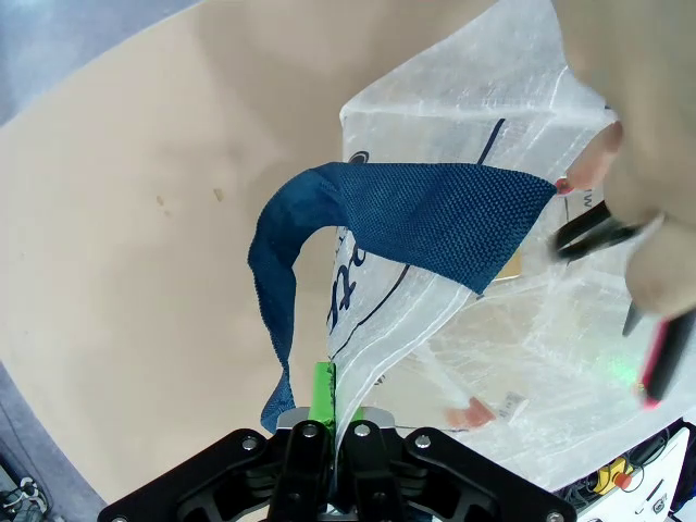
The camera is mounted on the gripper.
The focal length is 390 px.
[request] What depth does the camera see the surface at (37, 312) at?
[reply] Around 34.6 centimeters.
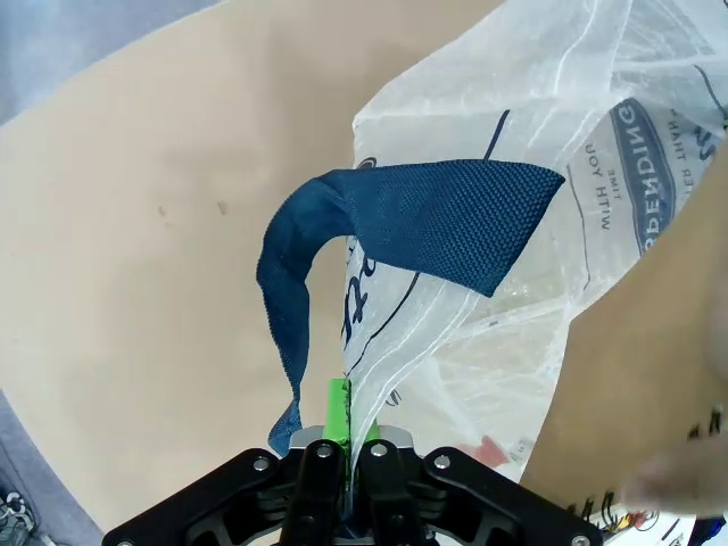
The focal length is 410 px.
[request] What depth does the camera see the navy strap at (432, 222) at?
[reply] Around 12.4 centimeters.
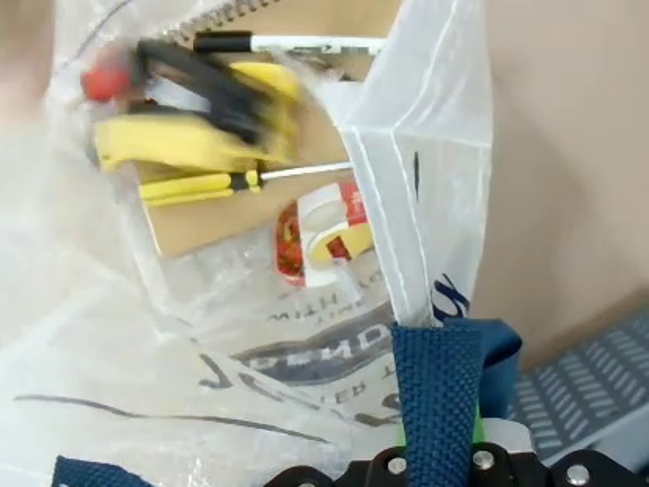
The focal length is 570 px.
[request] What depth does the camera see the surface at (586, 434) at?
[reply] Around 24.2 centimeters.
